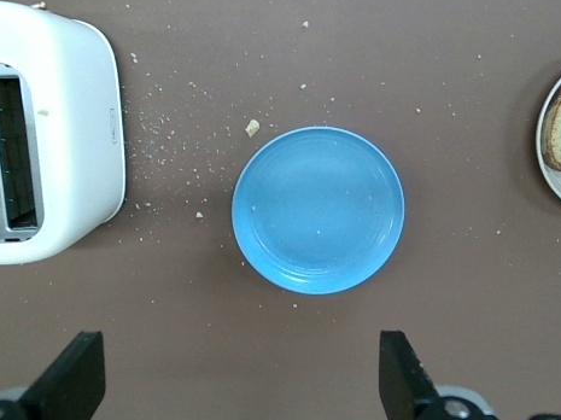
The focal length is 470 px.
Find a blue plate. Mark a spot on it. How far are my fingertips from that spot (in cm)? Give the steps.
Where the fingertips would meet: pixel (243, 341), depth: about 16.4 cm
Blue plate: pixel (319, 194), depth: about 55.1 cm
Ahead = object depth - fingertip depth = 55.1 - 16.4 = 38.7 cm
Right of the fingertips: about 6.4 cm
Down from the fingertips: about -2.7 cm
Straight-line distance = sqrt(ahead^2 + right^2 + down^2) = sqrt(38.7^2 + 6.4^2 + (-2.7)^2) = 39.3 cm
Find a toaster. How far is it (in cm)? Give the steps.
Location: (36, 74)
Opposite edges: (3, 1), (25, 262)
Apparent size = sqrt((25 - 3)^2 + (262 - 1)^2) = 262 px
Real size: about 21.5 cm
Depth = focal length * real size / apparent size = 470 * 21.5 / 262 = 38.6 cm
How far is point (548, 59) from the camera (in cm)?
53.7
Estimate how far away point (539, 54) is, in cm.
53.6
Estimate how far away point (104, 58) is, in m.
0.486
